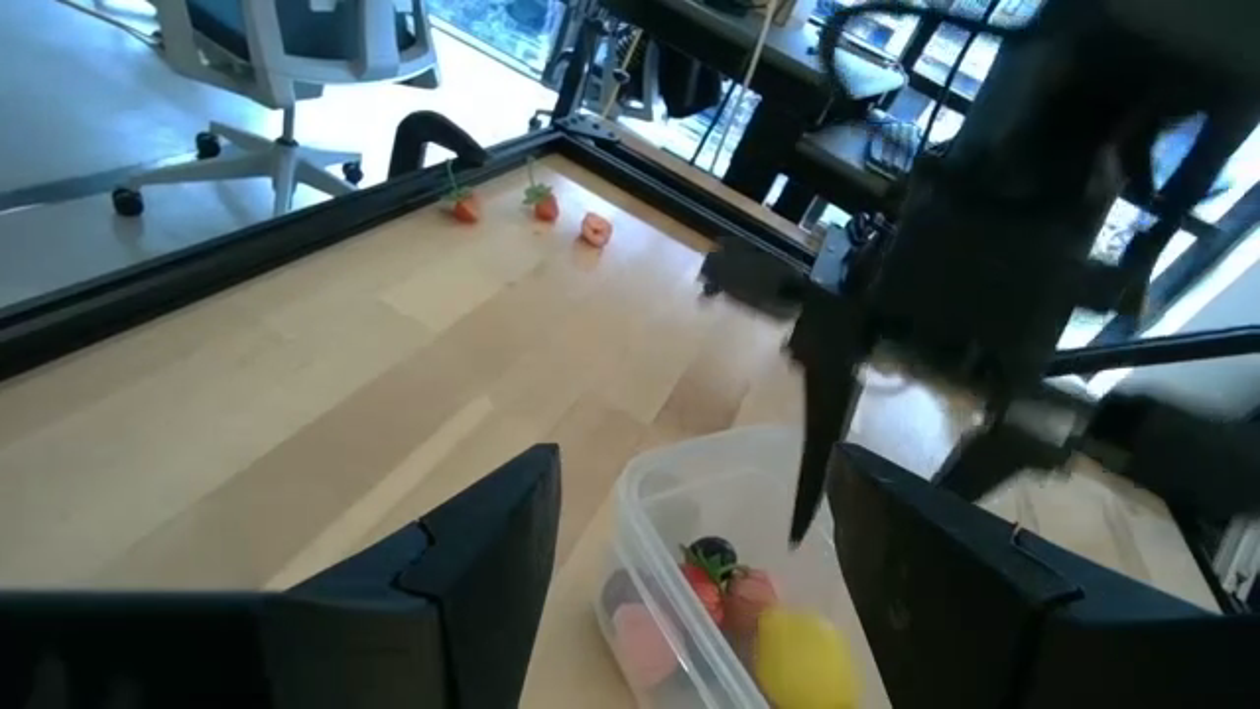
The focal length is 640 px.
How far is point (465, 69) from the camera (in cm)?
316.4
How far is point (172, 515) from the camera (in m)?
0.261
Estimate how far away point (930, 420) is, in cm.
57.7
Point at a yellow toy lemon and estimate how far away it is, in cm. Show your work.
Position in the image: (802, 658)
Edge pixels: (755, 658), (851, 658)
Size in the image = 851 - 755 = 96 px
True size ~ 4.2 cm
Distance = focal length * true size / size in the image = 640 * 4.2 / 96 = 28.0 cm
